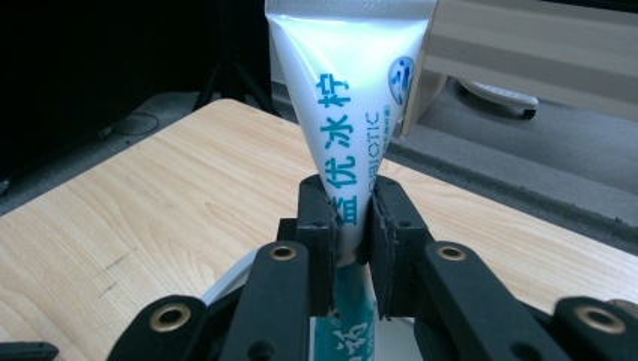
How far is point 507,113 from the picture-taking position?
5.384 feet

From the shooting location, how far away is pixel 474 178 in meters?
1.302

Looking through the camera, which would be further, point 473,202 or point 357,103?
point 473,202

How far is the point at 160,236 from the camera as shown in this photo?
12.68 inches

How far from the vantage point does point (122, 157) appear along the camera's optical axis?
16.29 inches

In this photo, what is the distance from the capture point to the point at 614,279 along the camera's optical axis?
0.295 m

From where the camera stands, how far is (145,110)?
162.3 centimetres

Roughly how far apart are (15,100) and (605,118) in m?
2.509

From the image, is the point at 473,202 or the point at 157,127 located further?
the point at 157,127

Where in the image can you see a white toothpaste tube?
(346, 113)

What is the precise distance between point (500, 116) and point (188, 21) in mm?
1552

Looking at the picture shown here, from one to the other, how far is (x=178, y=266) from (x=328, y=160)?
0.262 m

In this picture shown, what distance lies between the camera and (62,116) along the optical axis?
1225 millimetres

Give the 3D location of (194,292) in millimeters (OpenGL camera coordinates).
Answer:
(-106, -96, -279)

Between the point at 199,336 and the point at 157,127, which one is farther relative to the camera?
the point at 157,127

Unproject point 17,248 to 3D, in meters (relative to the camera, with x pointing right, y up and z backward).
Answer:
(-0.287, -0.066, -0.310)

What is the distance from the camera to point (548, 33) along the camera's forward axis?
3.311 feet

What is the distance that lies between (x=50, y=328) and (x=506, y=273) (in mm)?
387
